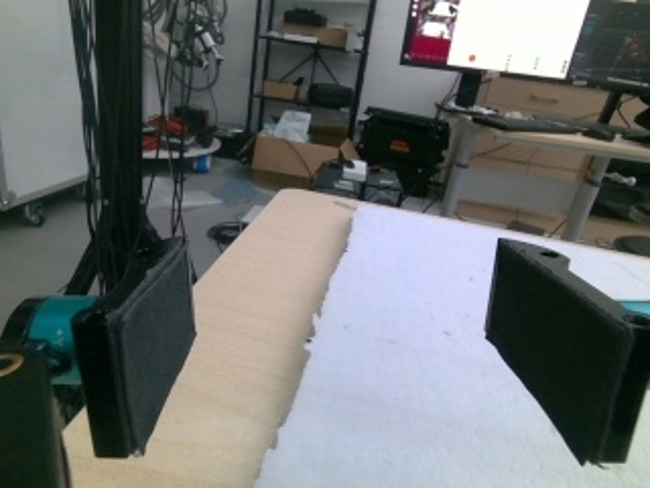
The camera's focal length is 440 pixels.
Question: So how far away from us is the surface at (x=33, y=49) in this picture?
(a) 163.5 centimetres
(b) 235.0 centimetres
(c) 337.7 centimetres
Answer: (a)

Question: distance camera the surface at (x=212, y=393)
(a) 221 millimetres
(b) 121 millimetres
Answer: (a)

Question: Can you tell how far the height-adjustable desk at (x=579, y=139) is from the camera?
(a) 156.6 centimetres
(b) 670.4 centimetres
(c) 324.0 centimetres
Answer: (a)

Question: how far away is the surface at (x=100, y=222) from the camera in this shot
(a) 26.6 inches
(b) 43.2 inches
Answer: (b)

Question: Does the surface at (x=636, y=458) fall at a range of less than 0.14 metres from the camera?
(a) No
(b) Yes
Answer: (a)

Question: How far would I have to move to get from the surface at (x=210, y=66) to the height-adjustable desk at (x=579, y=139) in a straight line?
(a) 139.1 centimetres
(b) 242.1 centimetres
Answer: (b)

